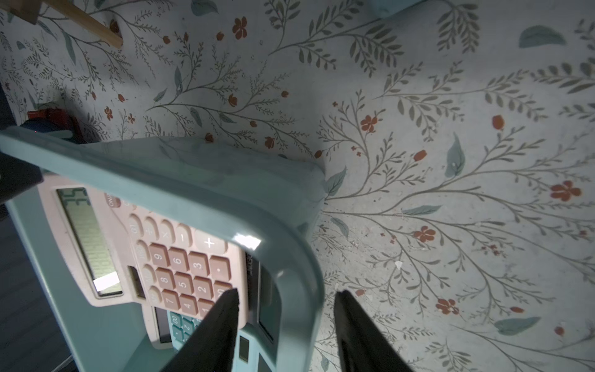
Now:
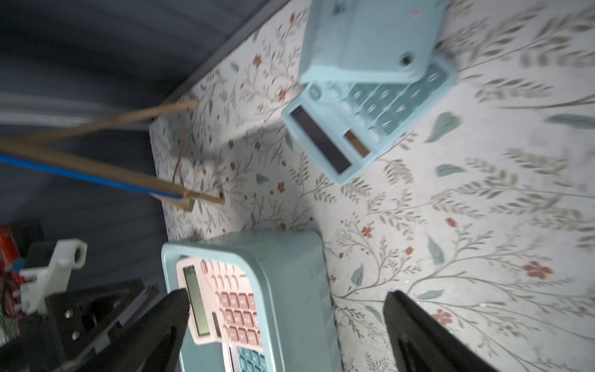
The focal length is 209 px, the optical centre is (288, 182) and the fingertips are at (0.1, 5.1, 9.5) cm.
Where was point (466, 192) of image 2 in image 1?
[545, 80]
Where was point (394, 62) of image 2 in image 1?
out of view
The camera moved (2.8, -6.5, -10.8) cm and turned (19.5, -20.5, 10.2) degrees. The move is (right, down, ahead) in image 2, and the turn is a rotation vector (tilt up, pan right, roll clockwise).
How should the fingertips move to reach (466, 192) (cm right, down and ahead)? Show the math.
Match in image 1: (545, 80)
Lens distortion: small
Corrected for the turn = (545, 80) rotated by (-19.5, 20.5, -10.2) degrees = (740, 45)
Disparity in x = 740 − 466 = 274 px
Pixels from centre = 740 − 288 = 452 px
Depth = (focal length × move right − pixels from centre × move ahead) / disparity = (209 × 2.8 − 452 × (-10.8)) / 274 = (585.2 − (-4881.6)) / 274 = 5466.8 / 274 = 20.0 cm
Right of the camera ≈ 17.2 cm
Down from the camera ≈ 0.9 cm
Offset = (right, down, depth) − fingertips = (17.2, 0.9, 20.0) − (0.1, 5.1, 9.5) = (17.1, -4.2, 10.5) cm
Between the fingers? no
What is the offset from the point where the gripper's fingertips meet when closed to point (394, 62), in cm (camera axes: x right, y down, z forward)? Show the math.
Match in image 1: out of view, so can't triangulate
Depth by eye ≈ 19.3 cm
Right of the camera ≈ 9.8 cm
Down from the camera ≈ -10.3 cm
Offset = (right, down, depth) − fingertips = (9.8, -10.3, 19.3) − (0.1, 5.1, 9.5) = (9.7, -15.4, 9.8) cm
Between the fingers? no
